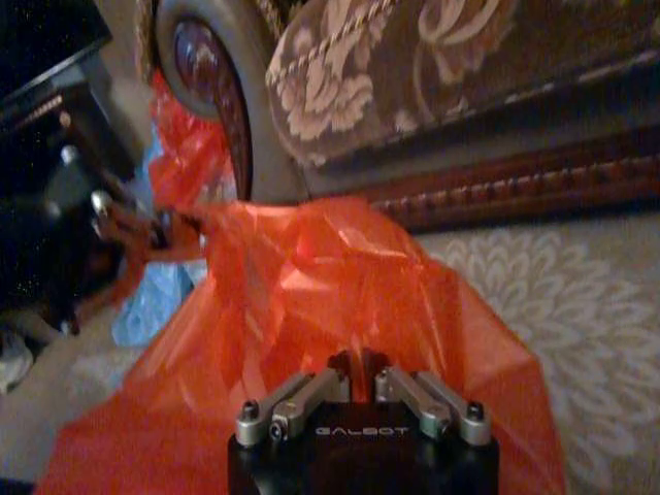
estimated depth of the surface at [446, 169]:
65.4 centimetres.
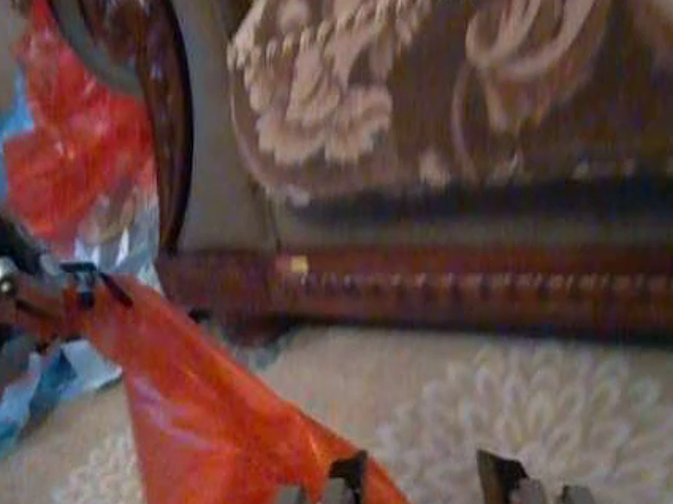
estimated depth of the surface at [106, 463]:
85.3 centimetres.
